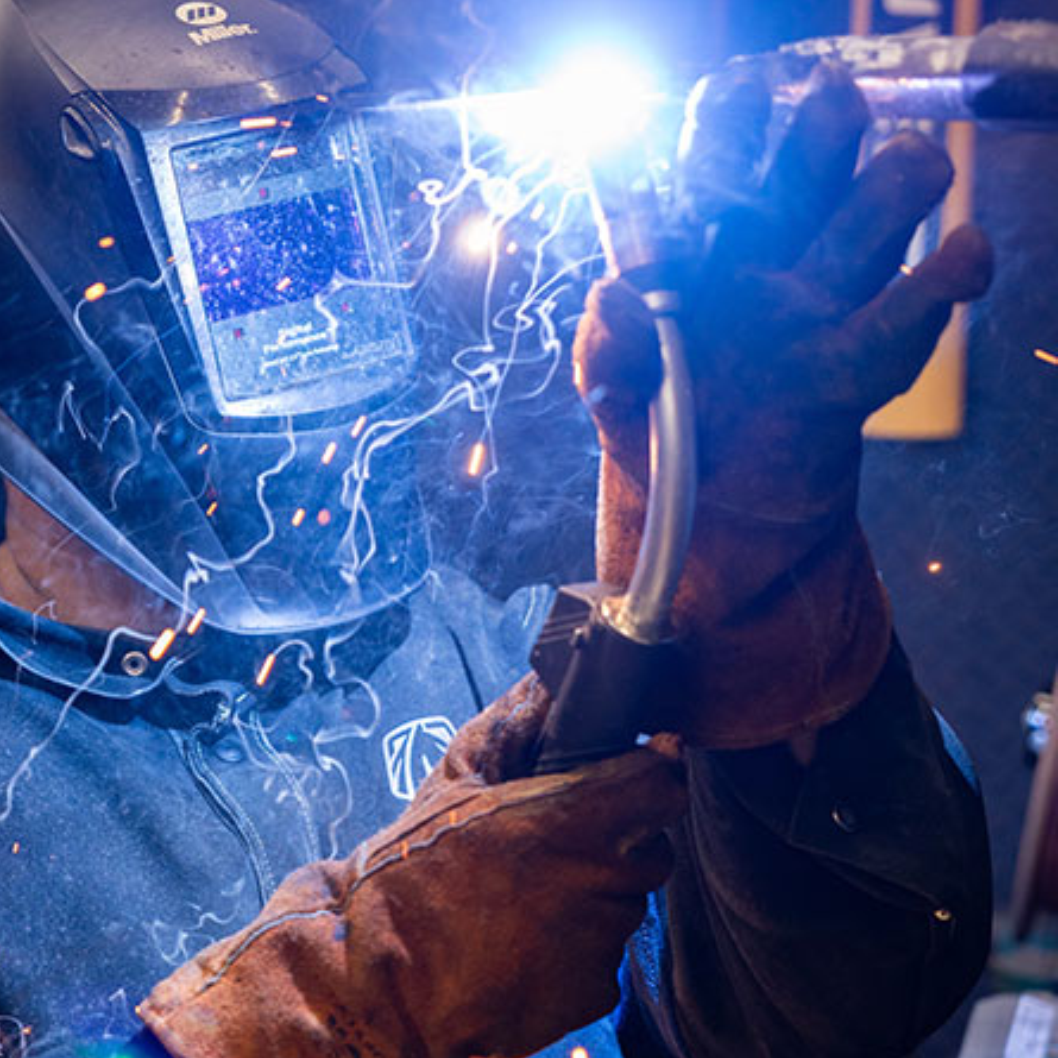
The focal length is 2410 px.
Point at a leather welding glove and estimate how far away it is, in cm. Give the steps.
Pixel: (781, 400)
Edges: (733, 742), (828, 67)
Size in pixels = sqrt((828 - 733)**2 + (742 - 67)**2) = 682 px
Actual size ~ 27.3 cm
Distance from the camera = focal length * actual size / size in pixels = 2410 * 27.3 / 682 = 96.5 cm
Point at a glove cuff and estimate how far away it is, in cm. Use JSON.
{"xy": [276, 1054], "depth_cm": 99.9}
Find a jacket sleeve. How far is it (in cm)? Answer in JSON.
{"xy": [814, 904], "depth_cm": 106.5}
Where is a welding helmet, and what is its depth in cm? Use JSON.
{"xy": [167, 284], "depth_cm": 116.5}
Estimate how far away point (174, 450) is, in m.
1.20
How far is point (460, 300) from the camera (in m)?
1.27
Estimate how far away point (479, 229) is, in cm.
129.0
